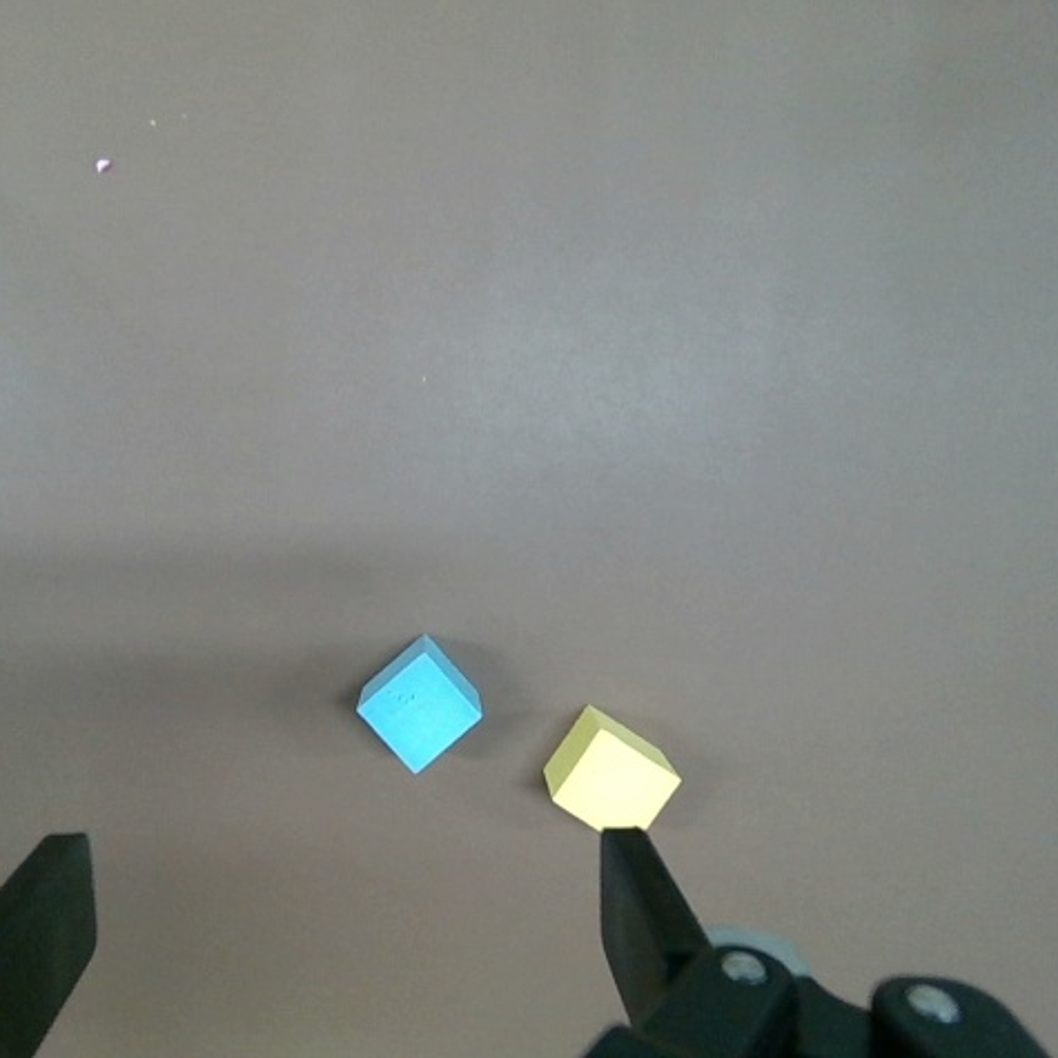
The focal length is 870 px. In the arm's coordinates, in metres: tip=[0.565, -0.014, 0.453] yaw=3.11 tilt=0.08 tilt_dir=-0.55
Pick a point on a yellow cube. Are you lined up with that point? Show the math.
Yellow cube: at (606, 774)
Going straight down, the gripper lands at: (430, 562)
Offset right in the picture ≈ 0.117 m
Offset up in the picture ≈ -0.135 m
Picture right, in the arm's axes = (cos(yaw), sin(yaw)) = (cos(3.11), sin(3.11)) = (-1.000, 0.032)
Picture up, in the arm's axes = (-sin(yaw), cos(yaw)) = (-0.032, -1.000)
Move = offset right · picture right + offset up · picture up = 0.117 · (-1.000, 0.032) + (-0.135) · (-0.032, -1.000) = (-0.113, 0.139) m
Target = tip + move = (0.565, -0.014) + (-0.113, 0.139) = (0.452, 0.125) m
Length of the move = √((-0.113)² + 0.139²) = 0.179 m
Lined up (within 0.02 m)? 0.179 ≥ 0.02, so no
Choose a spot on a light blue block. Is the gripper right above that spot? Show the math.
Light blue block: at (417, 702)
Going straight down, the gripper lands at: (430, 562)
Offset right in the picture ≈ -0.007 m
Offset up in the picture ≈ -0.087 m
Picture right, in the arm's axes = (cos(yaw), sin(yaw)) = (cos(3.11), sin(3.11)) = (-1.000, 0.032)
Picture up, in the arm's axes = (-sin(yaw), cos(yaw)) = (-0.032, -1.000)
Move = offset right · picture right + offset up · picture up = -0.007 · (-1.000, 0.032) + (-0.087) · (-0.032, -1.000) = (0.010, 0.087) m
Target = tip + move = (0.565, -0.014) + (0.010, 0.087) = (0.575, 0.073) m
Length of the move = √(0.010² + 0.087²) = 0.088 m
Lined up (within 0.02 m)? 0.088 ≥ 0.02, so no
